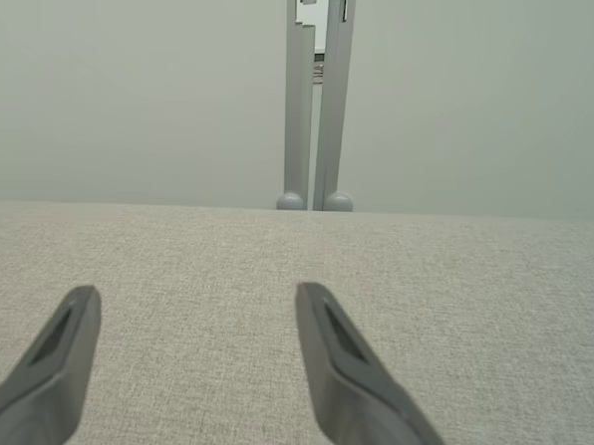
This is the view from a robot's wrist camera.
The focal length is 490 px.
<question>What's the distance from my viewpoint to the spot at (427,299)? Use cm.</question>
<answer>Approx. 30.8 cm.</answer>
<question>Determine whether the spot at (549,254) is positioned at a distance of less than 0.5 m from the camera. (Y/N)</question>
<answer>Y.</answer>
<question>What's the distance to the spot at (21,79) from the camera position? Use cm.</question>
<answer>Approx. 66.9 cm.</answer>
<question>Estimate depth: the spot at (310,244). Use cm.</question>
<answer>Approx. 36.4 cm.</answer>
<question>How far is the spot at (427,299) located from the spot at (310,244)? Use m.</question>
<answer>Approx. 0.091 m.</answer>
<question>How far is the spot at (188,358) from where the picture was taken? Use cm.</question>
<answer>Approx. 24.4 cm.</answer>
